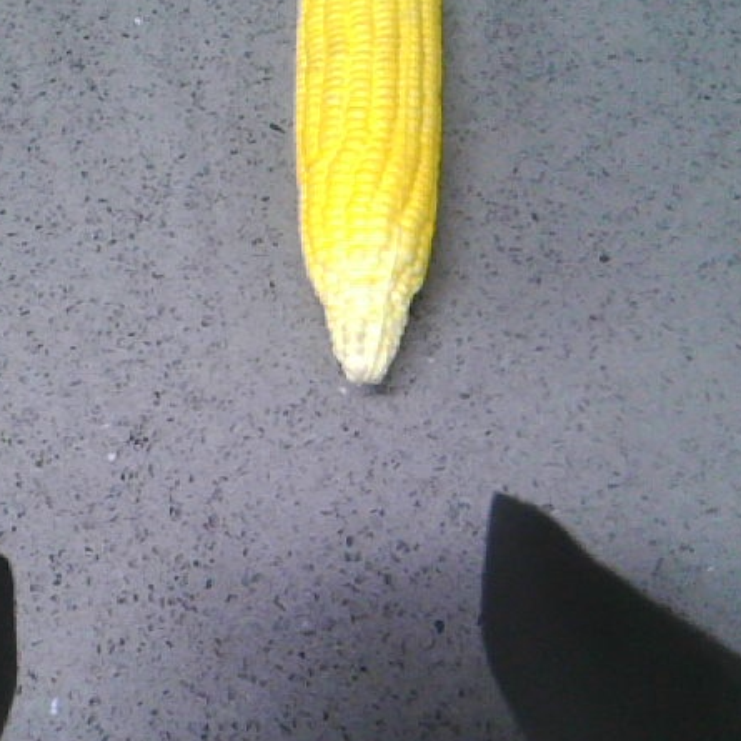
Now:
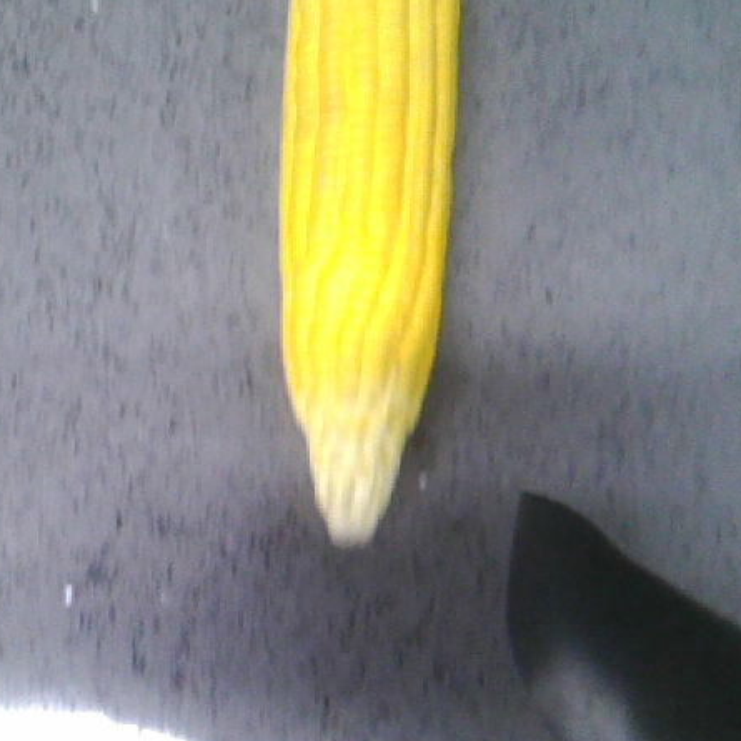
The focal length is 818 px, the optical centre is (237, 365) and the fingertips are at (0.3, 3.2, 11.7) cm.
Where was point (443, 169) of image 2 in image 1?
[432, 92]
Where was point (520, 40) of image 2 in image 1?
[495, 35]
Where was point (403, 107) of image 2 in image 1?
[396, 41]
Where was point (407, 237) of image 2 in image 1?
[404, 135]
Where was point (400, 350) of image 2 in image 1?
[401, 218]
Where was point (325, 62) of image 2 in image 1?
[329, 16]
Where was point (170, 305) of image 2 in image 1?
[201, 233]
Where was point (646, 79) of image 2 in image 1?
[606, 58]
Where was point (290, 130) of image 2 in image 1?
[302, 72]
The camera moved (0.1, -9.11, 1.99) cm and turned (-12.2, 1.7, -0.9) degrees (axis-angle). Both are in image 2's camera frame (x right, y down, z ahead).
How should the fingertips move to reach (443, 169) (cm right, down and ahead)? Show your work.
Match in image 1: (432, 92)
Lens distortion: small
Corrected for the turn = (432, 92) rotated by (12.2, -1.7, 0.9) degrees = (431, -114)
Shift in y = -114 − 169 = -283 px
Pixels from centre = -114 − 365 = -479 px
Depth = (focal length × move down − pixels from centre × move ahead) / shift = (818 × (-9.11) − (-479) × 1.99) / (-283) = (-7451.98 − (-953.21)) / (-283) = -6498.77 / (-283) = 23.0 cm
Right of the camera = (x − centre x) × depth / focal length = (443 − 237) × 23.0 / 818 = 5.8 cm
Down from the camera = (y − centre y) × depth / focal length = (169 − 365) × 23.0 / 818 = -5.5 cm
From the fingertips = (right, down, depth) − fingertips = (5.8, -5.5, 23.0) − (0.3, 3.2, 11.7) = (5.5, -8.7, 11.3) cm
If I closed now, would that point be between the fingertips? no
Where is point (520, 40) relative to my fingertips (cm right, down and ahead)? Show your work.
Match in image 1: (495, 35)
Lens distortion: small
Corrected for the turn = (495, 35) rotated by (12.2, -1.7, 0.9) degrees = (505, -181)
Shift in y = -181 − 40 = -221 px
Pixels from centre = -181 − 365 = -546 px
Depth = (focal length × move down − pixels from centre × move ahead) / shift = (818 × (-9.11) − (-546) × 1.99) / (-221) = (-7451.98 − (-1086.54)) / (-221) = -6365.44 / (-221) = 28.8 cm
Right of the camera ≈ 9.8 cm
Down from the camera ≈ -11.3 cm
From the fingertips = (right, down, depth) − fingertips = (9.8, -11.3, 28.8) − (0.3, 3.2, 11.7) = (9.5, -14.5, 17.1) cm
If I closed now, would that point be between the fingertips? no
